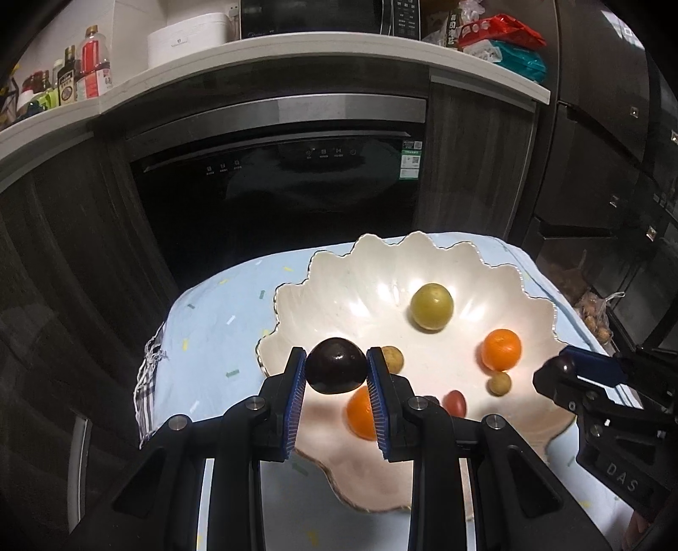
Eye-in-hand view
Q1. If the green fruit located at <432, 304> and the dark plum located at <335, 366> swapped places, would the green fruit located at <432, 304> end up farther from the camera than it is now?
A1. no

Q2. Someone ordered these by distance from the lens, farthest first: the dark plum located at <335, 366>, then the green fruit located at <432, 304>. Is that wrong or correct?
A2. wrong

